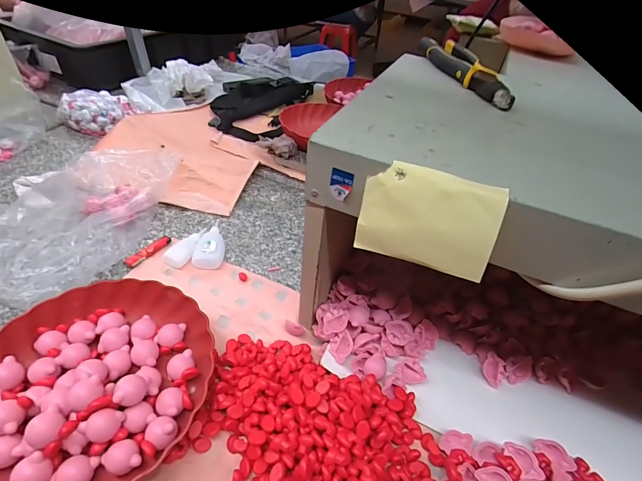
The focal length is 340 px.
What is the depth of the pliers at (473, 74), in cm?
41.7
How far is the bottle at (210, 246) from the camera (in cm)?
55.1
